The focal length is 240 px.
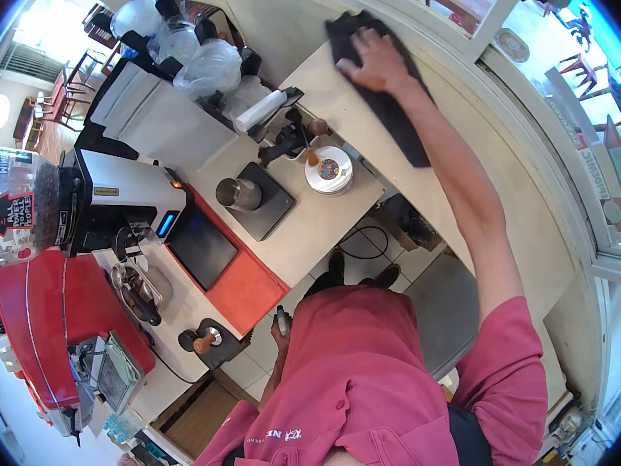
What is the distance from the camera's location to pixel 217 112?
412 mm

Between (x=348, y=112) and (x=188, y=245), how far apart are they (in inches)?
19.78

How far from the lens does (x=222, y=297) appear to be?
584mm

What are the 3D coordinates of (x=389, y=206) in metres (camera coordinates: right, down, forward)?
(0.386, -0.133, 1.133)

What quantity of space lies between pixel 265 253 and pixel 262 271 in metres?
0.044

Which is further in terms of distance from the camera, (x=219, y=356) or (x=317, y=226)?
(x=219, y=356)

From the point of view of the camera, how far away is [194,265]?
0.581m

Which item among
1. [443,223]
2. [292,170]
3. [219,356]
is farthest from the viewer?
[219,356]

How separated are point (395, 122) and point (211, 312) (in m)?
0.628

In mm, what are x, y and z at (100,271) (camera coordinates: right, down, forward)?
(-785, 139, 632)

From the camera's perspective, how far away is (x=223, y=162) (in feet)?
1.792

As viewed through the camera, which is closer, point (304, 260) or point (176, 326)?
point (304, 260)

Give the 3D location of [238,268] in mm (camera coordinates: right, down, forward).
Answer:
(-177, 86, 566)

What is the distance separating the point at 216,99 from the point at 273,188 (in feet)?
0.785

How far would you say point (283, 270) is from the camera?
1.821ft

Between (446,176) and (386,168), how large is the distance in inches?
5.06

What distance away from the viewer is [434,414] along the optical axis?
0.158 metres

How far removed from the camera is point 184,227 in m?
0.577

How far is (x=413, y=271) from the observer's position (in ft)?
4.495

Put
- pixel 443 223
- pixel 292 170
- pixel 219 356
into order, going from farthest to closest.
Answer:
pixel 219 356 > pixel 292 170 > pixel 443 223

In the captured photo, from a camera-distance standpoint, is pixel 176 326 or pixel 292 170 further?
pixel 176 326

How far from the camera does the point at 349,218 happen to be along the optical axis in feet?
1.739

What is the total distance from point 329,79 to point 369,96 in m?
0.093
